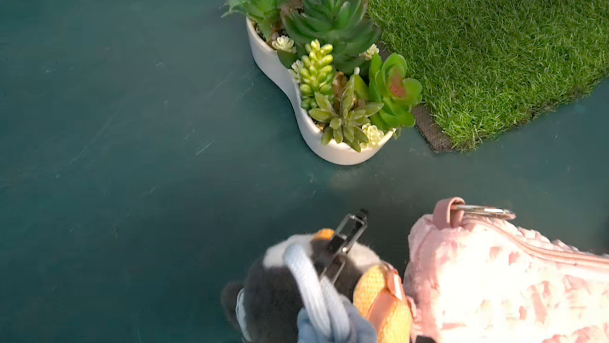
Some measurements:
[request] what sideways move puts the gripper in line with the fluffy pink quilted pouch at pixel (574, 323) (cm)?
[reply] right by 13.3 centimeters
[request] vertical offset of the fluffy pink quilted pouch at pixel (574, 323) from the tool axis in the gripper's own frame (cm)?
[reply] down by 6.5 centimeters
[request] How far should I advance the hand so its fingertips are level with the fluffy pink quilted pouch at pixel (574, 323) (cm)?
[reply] approximately 5.6 centimeters
